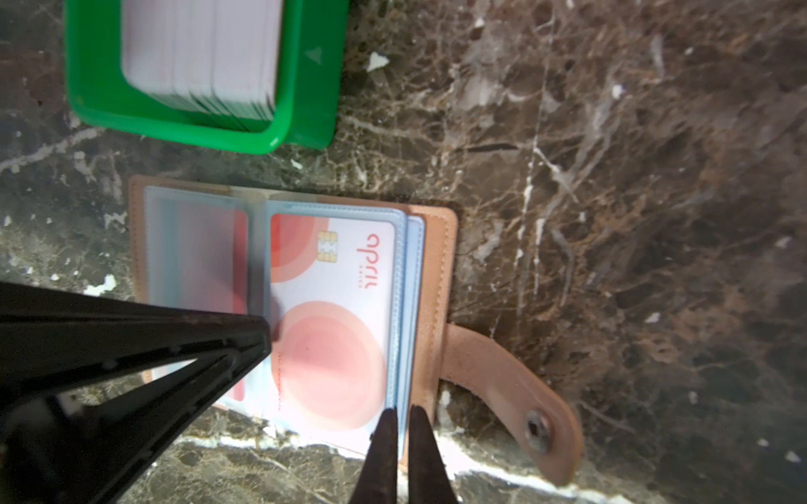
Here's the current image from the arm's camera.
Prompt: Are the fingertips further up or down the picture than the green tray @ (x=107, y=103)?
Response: The fingertips are further down in the picture.

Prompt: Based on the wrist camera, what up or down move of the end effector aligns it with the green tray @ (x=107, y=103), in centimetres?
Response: It's 8.9 centimeters up.

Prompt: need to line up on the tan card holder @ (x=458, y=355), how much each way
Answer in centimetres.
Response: That's 2.2 centimeters to the right and 0.8 centimeters up.

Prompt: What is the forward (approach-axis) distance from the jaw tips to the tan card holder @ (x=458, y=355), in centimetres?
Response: 2.0 centimeters along the approach axis.

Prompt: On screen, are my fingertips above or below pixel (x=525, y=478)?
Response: In the image, the fingertips are above pixel (x=525, y=478).

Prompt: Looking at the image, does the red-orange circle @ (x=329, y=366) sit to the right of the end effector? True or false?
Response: False

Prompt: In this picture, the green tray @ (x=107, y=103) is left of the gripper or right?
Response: Hmm, left.

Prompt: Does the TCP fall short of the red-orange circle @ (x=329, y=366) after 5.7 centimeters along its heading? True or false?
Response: False

